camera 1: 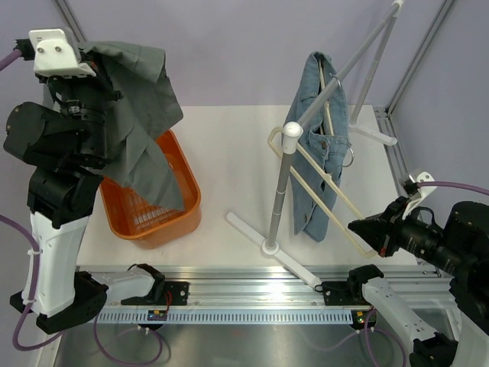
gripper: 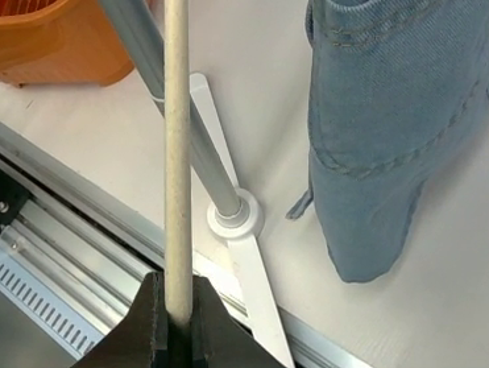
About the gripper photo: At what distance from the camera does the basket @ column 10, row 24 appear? 51.7 cm
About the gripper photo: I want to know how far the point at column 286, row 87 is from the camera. 60.4 cm
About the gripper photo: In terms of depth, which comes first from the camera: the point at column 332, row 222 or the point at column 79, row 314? the point at column 332, row 222
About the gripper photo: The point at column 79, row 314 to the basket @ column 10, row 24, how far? 32.0 cm
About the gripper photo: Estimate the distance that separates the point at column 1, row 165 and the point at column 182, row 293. 63.8 cm
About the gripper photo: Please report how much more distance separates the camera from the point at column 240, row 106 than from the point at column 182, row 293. 49.6 cm
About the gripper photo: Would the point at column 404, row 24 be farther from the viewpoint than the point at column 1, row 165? no
